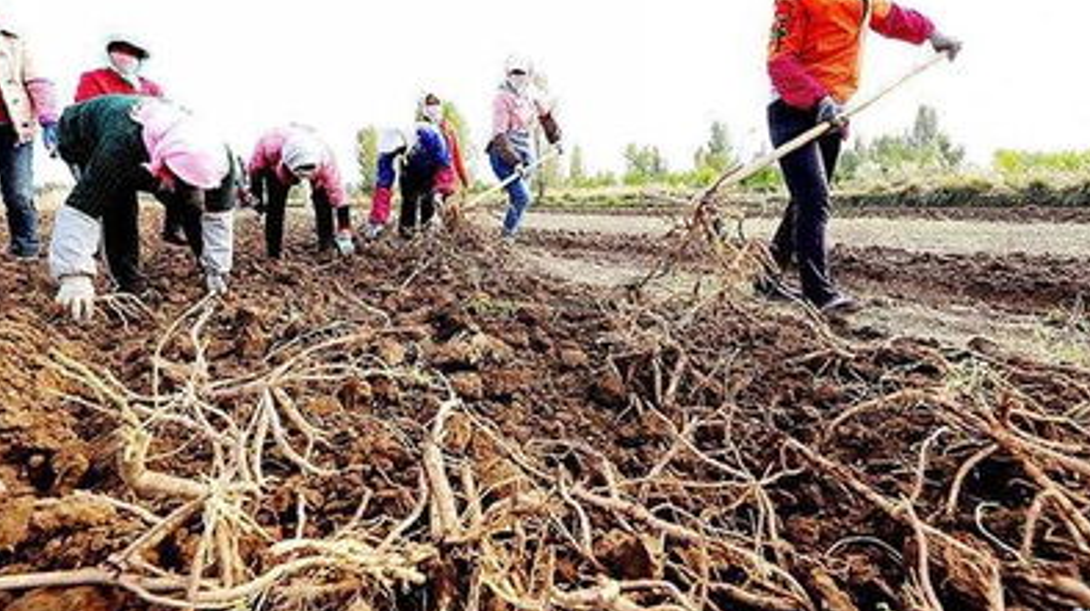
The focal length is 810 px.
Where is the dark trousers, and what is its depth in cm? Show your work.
Position in the image: (806, 200)
Opposite edges: (798, 109), (814, 302)
Size in pixels = sqrt((814 - 798)^2 + (302 - 109)^2) = 194 px
True size: about 82.0 cm
Distance = focal length * true size / size in pixels = 810 * 82.0 / 194 = 342.4 cm
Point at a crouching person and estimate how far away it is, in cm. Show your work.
Position in the image: (117, 183)
Opposite edges: (65, 308), (189, 114)
Size in pixels = sqrt((189 - 65)^2 + (308 - 114)^2) = 230 px
True size: about 93.6 cm
Distance = focal length * true size / size in pixels = 810 * 93.6 / 230 = 329.6 cm
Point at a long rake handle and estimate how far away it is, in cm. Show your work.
Position in the image: (809, 134)
Opposite edges: (695, 203), (944, 56)
Size in pixels = sqrt((944 - 695)^2 + (203 - 56)^2) = 289 px
True size: about 118.3 cm
Distance = focal length * true size / size in pixels = 810 * 118.3 / 289 = 331.6 cm
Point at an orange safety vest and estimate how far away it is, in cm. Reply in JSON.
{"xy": [828, 29], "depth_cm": 339.6}
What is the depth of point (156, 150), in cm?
324.0
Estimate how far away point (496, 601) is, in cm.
145.4
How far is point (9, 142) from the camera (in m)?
4.109
